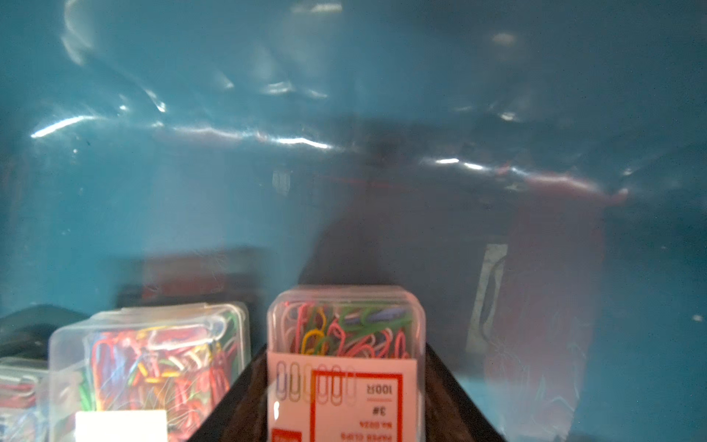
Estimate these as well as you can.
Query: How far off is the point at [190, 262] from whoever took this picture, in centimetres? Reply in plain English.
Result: Measured from the camera, the point at [190, 262] is 11.2 cm away.
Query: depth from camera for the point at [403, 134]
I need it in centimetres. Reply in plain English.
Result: In camera coordinates, the point at [403, 134] has a depth of 10.2 cm.
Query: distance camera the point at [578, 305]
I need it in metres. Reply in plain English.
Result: Relative to the camera, the point at [578, 305] sits at a depth of 0.101 m.
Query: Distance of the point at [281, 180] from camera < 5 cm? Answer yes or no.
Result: no
